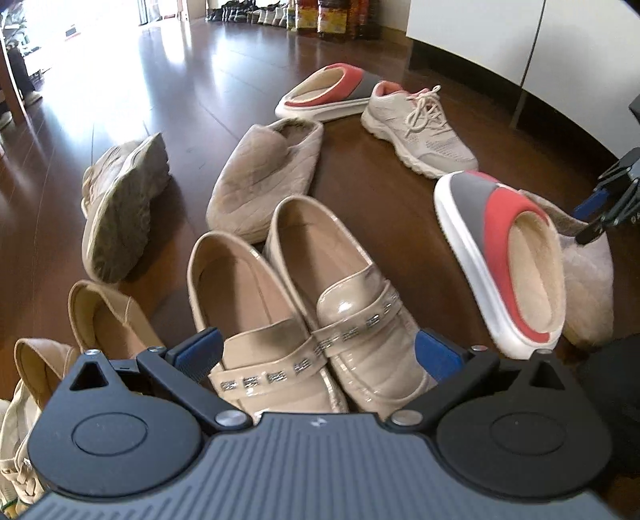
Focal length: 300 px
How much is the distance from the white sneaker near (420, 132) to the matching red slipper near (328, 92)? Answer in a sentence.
The distance is about 18.7 cm.
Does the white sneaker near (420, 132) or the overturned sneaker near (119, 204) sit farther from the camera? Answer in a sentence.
The white sneaker is the more distant one.
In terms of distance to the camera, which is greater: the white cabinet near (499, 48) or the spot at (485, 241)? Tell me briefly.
the white cabinet near (499, 48)
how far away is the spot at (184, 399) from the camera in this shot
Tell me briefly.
Maybe 6.5 cm.
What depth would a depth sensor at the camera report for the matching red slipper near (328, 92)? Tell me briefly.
48.1 cm.
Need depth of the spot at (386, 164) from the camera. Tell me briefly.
Close to 45.1 cm.
